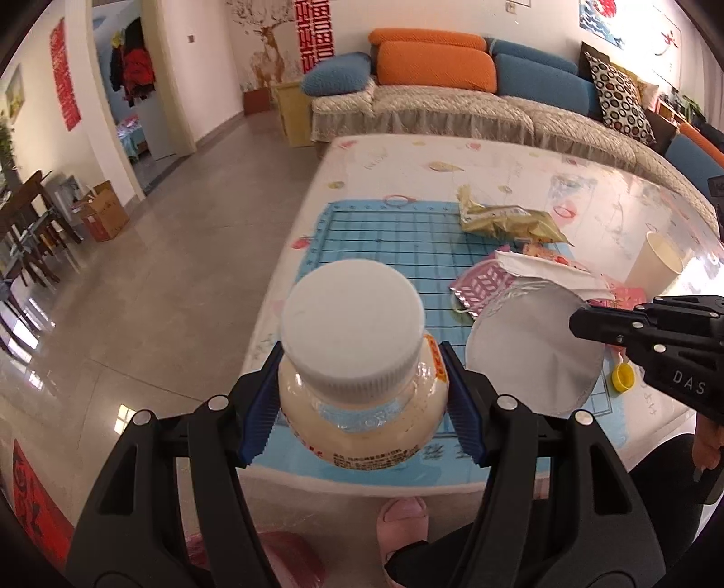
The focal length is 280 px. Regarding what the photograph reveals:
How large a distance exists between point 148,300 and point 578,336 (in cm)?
123.2

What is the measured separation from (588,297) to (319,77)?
131.0 cm

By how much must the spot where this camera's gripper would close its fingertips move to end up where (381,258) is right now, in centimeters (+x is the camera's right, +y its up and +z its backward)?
(2.0, 6.2, -18.7)

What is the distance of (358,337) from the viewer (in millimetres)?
55

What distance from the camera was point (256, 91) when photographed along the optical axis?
2689mm

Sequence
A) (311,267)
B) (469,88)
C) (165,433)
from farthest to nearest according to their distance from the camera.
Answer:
(469,88)
(311,267)
(165,433)

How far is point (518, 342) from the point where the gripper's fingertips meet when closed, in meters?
0.103

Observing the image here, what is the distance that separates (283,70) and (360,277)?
3.637 metres

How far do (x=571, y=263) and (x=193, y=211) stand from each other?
1.607m

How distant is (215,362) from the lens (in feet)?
2.253

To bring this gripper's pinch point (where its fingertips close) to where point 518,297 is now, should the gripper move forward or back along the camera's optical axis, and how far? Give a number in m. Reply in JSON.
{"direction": "forward", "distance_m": 0.029}

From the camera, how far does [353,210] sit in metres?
0.384

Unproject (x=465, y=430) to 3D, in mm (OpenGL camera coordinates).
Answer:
(32, -47, -75)

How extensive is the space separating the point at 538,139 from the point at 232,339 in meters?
1.456

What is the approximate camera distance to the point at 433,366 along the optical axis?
8.5cm

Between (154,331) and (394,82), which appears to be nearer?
(154,331)

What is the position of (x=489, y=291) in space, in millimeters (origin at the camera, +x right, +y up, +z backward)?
(123, -9, -254)

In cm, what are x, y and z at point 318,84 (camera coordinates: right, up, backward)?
(-20.5, 88.6, -101.6)

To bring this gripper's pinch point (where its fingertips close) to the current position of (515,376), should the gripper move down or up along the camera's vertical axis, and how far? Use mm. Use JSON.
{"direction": "down", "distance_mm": 25}

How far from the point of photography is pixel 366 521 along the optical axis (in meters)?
0.412

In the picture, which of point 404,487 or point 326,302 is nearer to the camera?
point 326,302

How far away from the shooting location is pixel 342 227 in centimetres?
36.0

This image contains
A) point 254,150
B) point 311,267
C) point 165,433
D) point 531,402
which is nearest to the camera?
point 165,433

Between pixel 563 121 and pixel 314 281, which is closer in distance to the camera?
pixel 314 281

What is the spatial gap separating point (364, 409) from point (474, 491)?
0.174 meters

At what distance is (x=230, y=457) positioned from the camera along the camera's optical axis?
56 millimetres

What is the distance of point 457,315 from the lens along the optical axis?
0.258 meters
